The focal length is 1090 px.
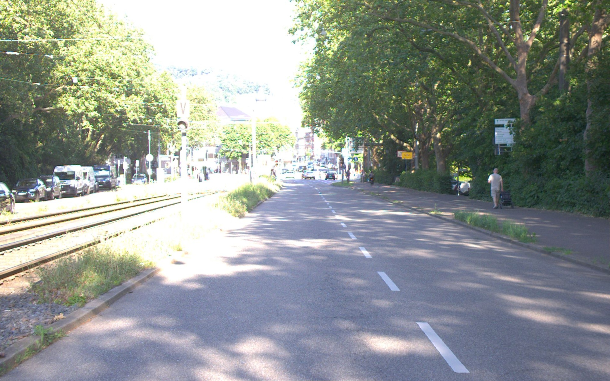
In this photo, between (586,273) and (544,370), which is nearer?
(544,370)

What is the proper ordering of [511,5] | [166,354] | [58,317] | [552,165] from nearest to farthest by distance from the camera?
[166,354], [58,317], [552,165], [511,5]

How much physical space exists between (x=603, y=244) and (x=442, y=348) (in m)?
14.7

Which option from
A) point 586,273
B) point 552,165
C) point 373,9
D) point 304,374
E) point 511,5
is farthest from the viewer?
point 511,5

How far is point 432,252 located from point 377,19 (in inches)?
969

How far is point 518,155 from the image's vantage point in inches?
2059

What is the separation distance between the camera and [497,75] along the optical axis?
55.7 meters

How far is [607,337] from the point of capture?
428 inches

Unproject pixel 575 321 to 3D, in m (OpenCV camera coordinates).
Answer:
(3.00, 1.48, 11.98)

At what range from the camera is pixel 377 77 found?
68521 mm

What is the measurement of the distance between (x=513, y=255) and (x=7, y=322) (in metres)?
13.1

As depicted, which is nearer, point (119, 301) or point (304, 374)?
point (304, 374)

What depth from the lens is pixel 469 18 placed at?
47671 millimetres

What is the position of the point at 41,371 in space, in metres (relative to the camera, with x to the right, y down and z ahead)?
(-2.05, 1.44, 8.54)

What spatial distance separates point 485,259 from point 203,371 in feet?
42.7

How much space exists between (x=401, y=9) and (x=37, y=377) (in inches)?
1537

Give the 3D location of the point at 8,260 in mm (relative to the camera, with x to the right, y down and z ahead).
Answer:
(-5376, 1333, 19836)

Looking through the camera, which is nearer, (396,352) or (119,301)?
(396,352)

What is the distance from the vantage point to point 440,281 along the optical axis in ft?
53.7

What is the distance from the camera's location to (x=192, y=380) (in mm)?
8232

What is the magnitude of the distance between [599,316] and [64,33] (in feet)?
210

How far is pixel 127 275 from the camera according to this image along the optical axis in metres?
15.0

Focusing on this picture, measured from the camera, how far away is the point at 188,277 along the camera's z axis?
16.4 m
